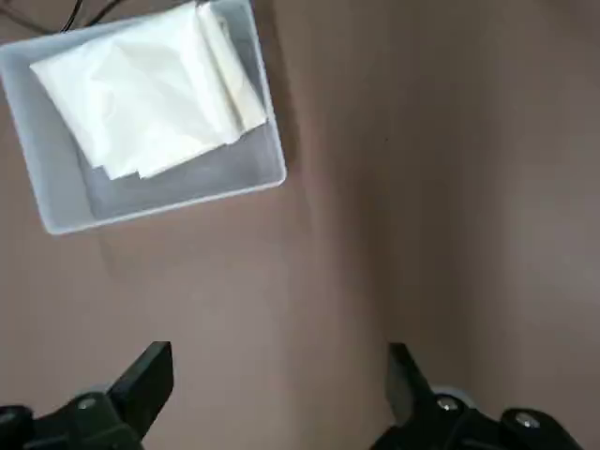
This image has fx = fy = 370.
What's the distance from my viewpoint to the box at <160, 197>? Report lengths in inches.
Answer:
22.5
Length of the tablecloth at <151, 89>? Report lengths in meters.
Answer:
0.255
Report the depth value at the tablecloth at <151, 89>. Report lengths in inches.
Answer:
19.0
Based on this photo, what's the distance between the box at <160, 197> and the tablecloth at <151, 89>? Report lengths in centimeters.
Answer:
16.4
